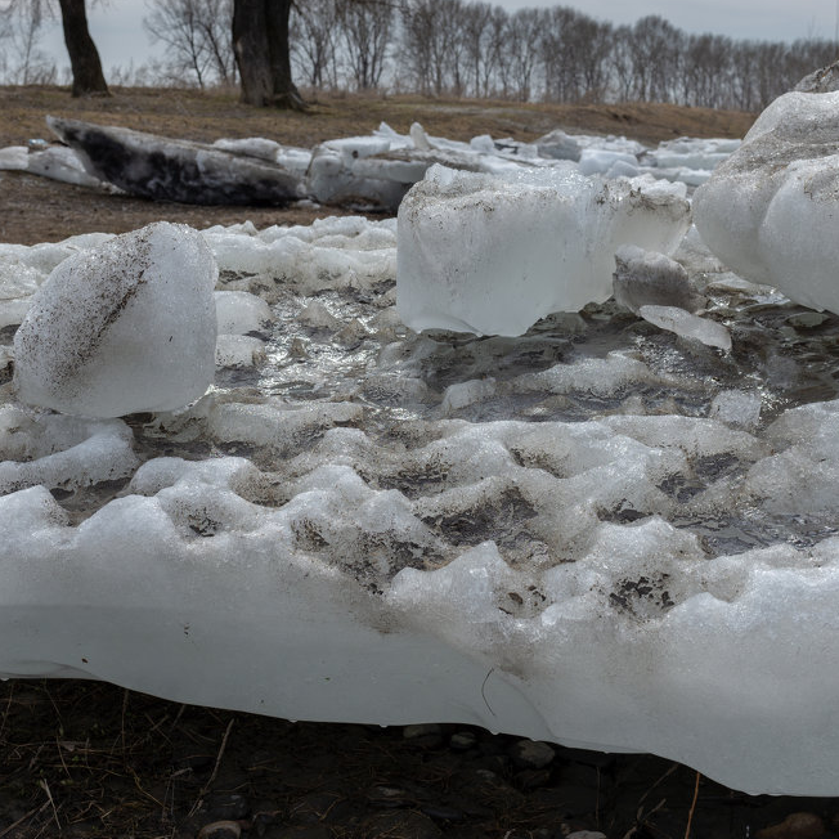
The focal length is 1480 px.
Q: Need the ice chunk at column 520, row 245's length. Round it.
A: Best guess, 38 cm.
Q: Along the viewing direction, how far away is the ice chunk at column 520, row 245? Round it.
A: Roughly 187 cm.
